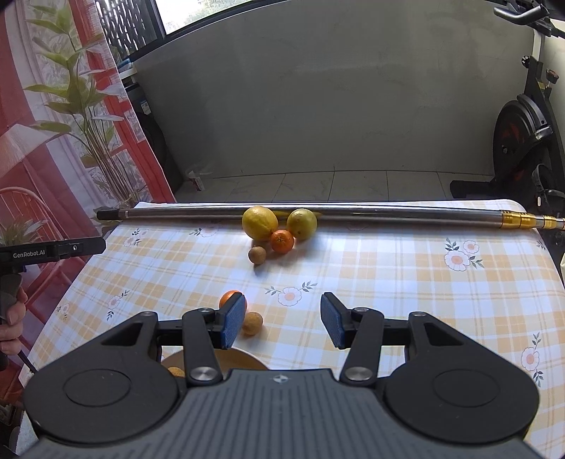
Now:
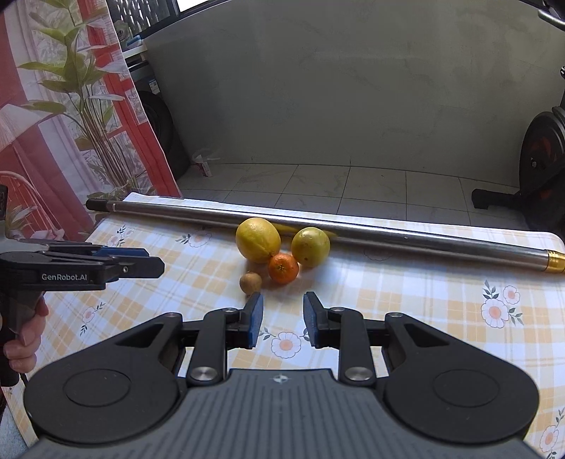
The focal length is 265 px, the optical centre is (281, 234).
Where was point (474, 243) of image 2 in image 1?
[434, 209]
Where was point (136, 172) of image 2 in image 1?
[138, 187]
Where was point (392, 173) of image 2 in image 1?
[373, 174]
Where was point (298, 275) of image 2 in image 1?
[293, 246]
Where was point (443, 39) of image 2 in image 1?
[411, 45]
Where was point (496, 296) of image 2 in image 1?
[457, 248]
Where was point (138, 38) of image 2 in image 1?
[128, 61]
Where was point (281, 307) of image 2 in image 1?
[283, 270]
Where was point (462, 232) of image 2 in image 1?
[425, 204]
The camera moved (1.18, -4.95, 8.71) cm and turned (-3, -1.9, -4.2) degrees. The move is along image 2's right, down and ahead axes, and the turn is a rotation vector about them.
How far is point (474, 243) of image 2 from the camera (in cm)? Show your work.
Same point in image 1: (434, 209)
Lens distortion: too large to triangulate
Depth by eye ≈ 25.9 cm
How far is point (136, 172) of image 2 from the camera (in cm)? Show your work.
Same point in image 1: (138, 187)
Lens distortion: too large to triangulate
Depth by eye ≈ 86.4 cm
